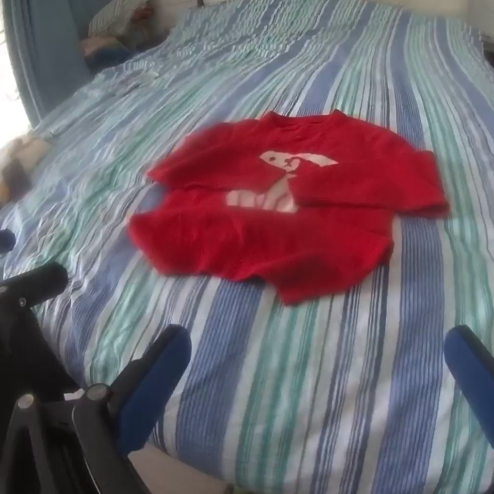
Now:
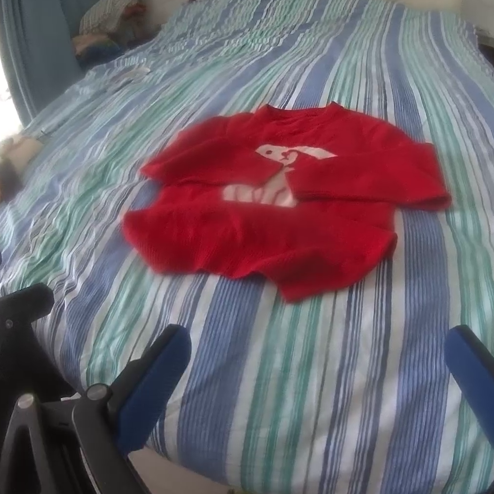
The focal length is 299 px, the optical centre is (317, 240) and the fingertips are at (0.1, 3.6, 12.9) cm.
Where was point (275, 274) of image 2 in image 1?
[274, 277]
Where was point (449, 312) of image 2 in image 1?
[443, 318]
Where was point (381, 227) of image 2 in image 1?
[379, 233]
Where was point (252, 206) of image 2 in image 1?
[254, 211]
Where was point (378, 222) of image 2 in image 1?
[376, 228]
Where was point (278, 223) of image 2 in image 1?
[279, 228]
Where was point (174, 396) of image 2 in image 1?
[174, 393]
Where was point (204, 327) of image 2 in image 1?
[204, 327]
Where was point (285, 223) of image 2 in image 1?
[285, 228]
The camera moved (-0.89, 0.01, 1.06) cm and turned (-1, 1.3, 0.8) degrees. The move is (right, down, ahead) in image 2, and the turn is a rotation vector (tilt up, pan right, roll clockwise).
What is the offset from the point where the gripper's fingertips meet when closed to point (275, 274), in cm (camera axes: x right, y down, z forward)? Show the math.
In image 1: (274, 277)
Lens distortion: small
Without the rotation = (274, 277) rotated by (1, -1.3, -0.8) degrees = (268, 272)
Shift in x = 268 - 275 = -7 px, too small to triangulate
Estimated depth ≈ 30.3 cm
Right of the camera = (x - centre x) · depth / focal length = (275 - 317) · 30.3 / 299 = -4.3 cm
Down from the camera = (y - centre y) · depth / focal length = (274 - 240) · 30.3 / 299 = 3.4 cm
Offset = (right, down, depth) - fingertips = (-4.3, 3.4, 30.3) - (0.1, 3.6, 12.9) = (-4.4, -0.2, 17.4) cm
Between the fingers? no
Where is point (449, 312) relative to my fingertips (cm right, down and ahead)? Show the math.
In image 1: (443, 318)
Lens distortion: too large to triangulate
Estimated depth ≈ 29.5 cm
Right of the camera ≈ 14.3 cm
Down from the camera ≈ 7.8 cm
Offset = (right, down, depth) - fingertips = (14.3, 7.8, 29.5) - (0.1, 3.6, 12.9) = (14.2, 4.2, 16.6) cm
Between the fingers? no
